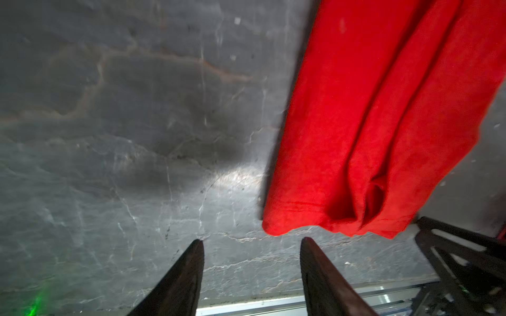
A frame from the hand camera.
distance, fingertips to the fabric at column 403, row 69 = 17.0 cm
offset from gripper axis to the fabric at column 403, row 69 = right: 12.1 cm and up: 7.9 cm
